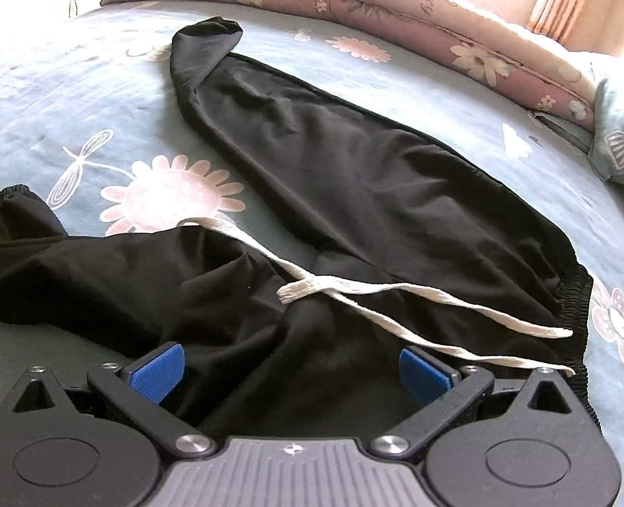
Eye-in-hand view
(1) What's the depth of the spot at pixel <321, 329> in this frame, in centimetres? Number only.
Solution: 21.3
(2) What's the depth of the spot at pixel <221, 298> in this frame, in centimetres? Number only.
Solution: 19.8
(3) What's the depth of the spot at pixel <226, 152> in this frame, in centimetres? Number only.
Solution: 34.8
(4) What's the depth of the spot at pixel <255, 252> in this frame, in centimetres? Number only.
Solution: 22.6
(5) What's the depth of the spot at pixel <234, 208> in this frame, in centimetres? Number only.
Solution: 30.8
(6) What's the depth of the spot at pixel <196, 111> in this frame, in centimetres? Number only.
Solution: 37.1
